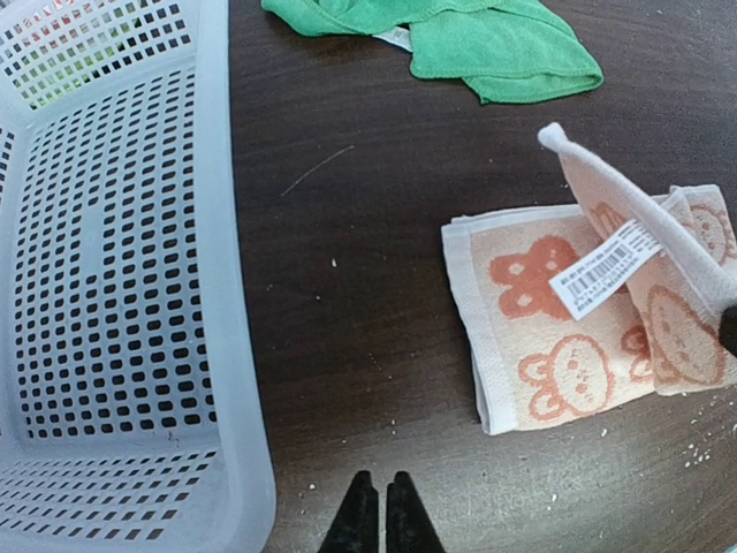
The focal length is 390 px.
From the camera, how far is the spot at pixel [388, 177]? about 230 millimetres
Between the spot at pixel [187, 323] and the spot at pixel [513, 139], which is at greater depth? the spot at pixel [513, 139]
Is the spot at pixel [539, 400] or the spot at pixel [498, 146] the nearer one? the spot at pixel [539, 400]
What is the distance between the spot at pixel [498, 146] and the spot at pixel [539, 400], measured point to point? about 161 millimetres
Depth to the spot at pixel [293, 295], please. about 214 millimetres
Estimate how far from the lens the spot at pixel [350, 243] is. about 221 millimetres
